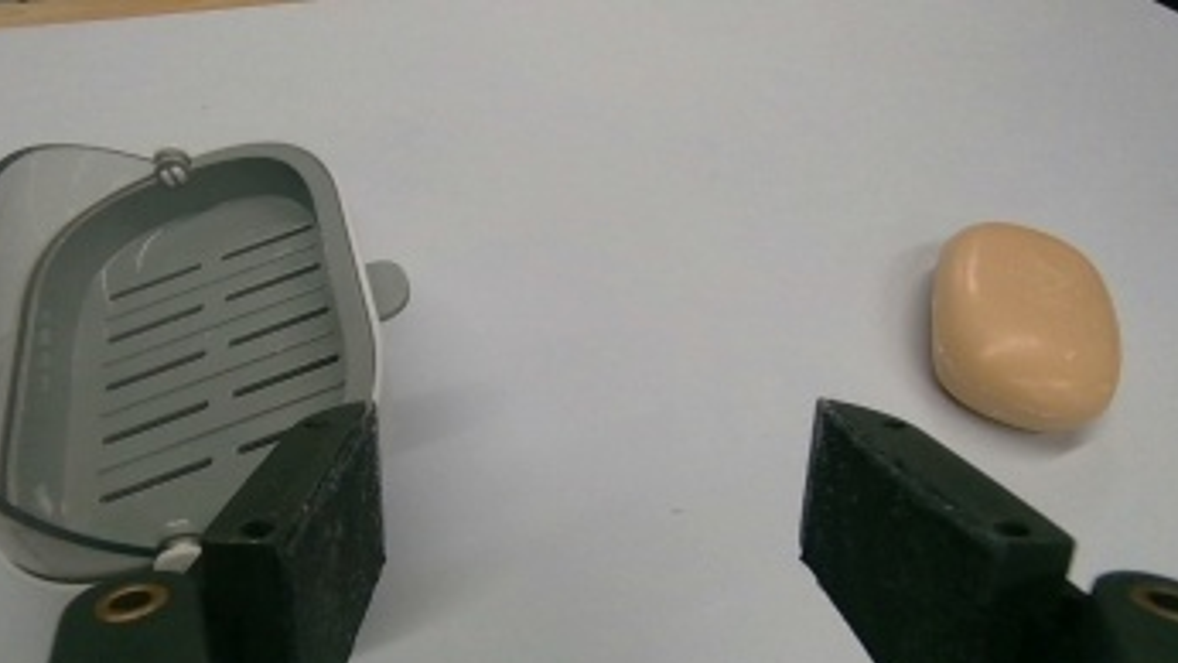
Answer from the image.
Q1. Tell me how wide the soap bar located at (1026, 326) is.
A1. Around 5.8cm

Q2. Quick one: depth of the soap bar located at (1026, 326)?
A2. Around 23.1cm

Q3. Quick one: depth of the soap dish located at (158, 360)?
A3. Around 18.2cm

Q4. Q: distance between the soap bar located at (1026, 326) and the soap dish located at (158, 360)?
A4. Around 25.3cm

